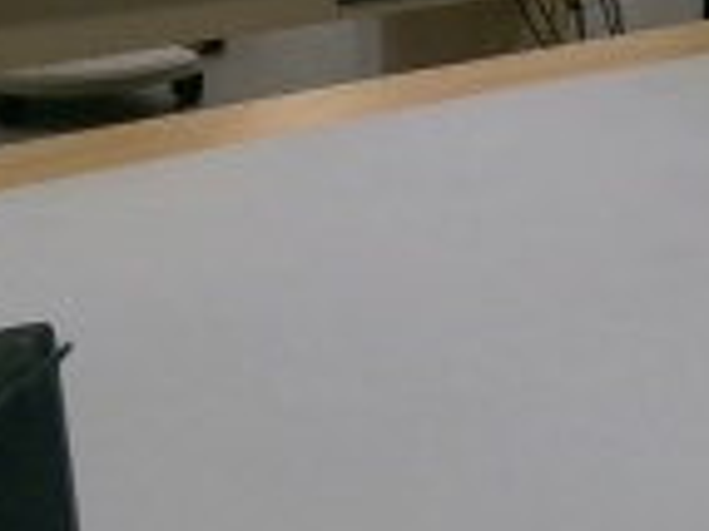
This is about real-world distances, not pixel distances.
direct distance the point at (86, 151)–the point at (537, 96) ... 207 mm.
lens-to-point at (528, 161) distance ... 433 mm.
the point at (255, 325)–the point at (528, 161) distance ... 156 mm.
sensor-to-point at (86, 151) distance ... 504 mm.
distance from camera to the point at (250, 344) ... 321 mm.
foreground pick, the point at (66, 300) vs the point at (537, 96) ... The point at (66, 300).
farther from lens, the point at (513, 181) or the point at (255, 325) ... The point at (513, 181).
